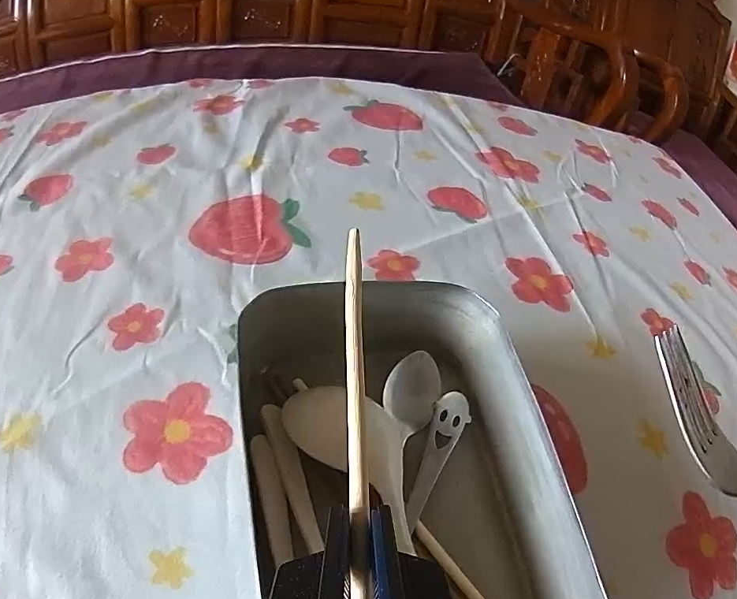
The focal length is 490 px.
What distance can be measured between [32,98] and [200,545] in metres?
0.988

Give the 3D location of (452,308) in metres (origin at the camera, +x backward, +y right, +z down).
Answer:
(-0.240, 0.041, 0.004)

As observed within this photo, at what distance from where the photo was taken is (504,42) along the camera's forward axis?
1058mm

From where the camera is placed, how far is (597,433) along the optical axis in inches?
9.98

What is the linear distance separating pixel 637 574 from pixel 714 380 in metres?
0.195

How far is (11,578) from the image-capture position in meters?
0.145

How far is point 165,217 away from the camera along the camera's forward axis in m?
0.327

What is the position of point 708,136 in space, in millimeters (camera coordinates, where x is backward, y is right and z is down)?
(-1253, 1096, -603)

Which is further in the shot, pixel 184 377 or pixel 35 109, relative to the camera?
pixel 35 109

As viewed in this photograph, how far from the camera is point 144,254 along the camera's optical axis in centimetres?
29.8

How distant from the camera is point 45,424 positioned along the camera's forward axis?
0.203m

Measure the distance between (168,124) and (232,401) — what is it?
0.331 meters

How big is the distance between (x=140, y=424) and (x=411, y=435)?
13.3 centimetres

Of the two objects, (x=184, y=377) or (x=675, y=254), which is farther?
(x=675, y=254)

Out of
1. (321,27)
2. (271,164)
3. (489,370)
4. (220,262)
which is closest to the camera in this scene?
(489,370)

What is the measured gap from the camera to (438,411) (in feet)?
0.767

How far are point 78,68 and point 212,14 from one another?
12.89 inches

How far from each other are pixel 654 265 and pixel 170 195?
1.381 feet

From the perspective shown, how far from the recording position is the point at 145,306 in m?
0.267

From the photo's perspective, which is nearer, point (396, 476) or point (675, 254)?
point (396, 476)

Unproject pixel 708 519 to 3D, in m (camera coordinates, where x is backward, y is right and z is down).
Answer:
(-0.222, 0.212, 0.122)

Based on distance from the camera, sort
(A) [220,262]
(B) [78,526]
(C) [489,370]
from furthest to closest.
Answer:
(A) [220,262], (C) [489,370], (B) [78,526]

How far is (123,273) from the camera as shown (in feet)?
0.932
